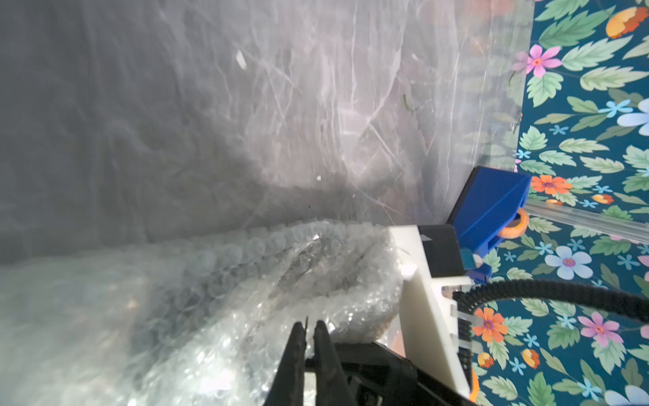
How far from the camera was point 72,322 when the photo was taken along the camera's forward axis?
0.250 ft

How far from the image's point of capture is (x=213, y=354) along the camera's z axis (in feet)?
0.326

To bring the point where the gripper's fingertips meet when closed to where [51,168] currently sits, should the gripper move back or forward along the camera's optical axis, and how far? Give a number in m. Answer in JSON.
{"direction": "back", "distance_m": 0.028}

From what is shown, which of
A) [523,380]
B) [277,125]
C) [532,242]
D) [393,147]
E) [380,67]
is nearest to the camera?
[277,125]

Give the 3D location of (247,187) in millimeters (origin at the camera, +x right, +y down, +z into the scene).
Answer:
(-34, -7, 108)

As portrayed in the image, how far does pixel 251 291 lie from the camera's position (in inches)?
4.34

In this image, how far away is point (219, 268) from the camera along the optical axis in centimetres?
10.3

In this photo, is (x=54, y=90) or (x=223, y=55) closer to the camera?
(x=54, y=90)

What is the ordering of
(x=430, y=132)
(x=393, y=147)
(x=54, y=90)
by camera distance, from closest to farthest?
(x=54, y=90) → (x=393, y=147) → (x=430, y=132)

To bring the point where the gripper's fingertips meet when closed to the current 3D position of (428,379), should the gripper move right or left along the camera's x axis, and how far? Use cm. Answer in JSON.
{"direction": "right", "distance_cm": 5.5}

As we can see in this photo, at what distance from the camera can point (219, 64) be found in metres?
0.087

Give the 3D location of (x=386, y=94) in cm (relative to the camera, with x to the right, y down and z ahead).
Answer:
(4.7, -7.0, 15.6)

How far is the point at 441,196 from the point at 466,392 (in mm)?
217

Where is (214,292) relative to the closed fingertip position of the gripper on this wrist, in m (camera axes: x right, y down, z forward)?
(-0.047, -0.012, 0.007)

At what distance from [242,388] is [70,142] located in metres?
0.111

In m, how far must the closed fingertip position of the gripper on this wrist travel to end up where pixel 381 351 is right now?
0.042

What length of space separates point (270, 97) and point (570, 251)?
3.016 feet

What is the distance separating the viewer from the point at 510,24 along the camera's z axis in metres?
0.284

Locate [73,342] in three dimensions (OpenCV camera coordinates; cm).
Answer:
(-8.4, 4.5, 7.7)

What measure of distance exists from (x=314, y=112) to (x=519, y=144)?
69.5cm

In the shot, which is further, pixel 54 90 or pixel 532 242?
pixel 532 242

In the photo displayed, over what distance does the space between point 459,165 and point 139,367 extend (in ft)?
1.140

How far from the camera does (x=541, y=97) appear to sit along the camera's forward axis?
454mm

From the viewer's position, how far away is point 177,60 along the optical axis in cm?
7.9

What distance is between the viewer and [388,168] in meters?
0.182

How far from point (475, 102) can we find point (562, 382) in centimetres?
74.1

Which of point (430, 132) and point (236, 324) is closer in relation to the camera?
point (236, 324)
